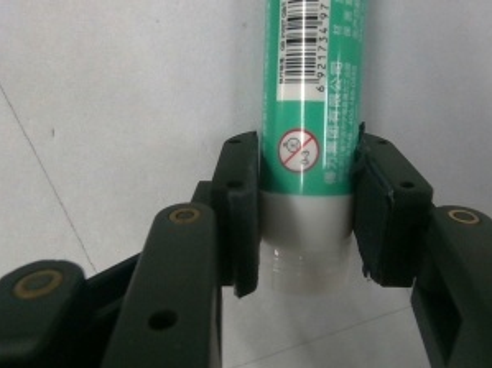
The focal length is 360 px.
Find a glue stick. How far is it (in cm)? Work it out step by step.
Location: (315, 28)
Opposite edges: (262, 143), (354, 147)
Apparent span = √((354 − 262)² + (147 − 143)²) = 92 px
Actual span ≈ 2.0 cm
Distance = focal length × actual span ÷ apparent span = 360 × 2.0 ÷ 92 = 7.8 cm
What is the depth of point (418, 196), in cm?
6.5
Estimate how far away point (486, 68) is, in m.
0.099
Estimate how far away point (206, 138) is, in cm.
10.7
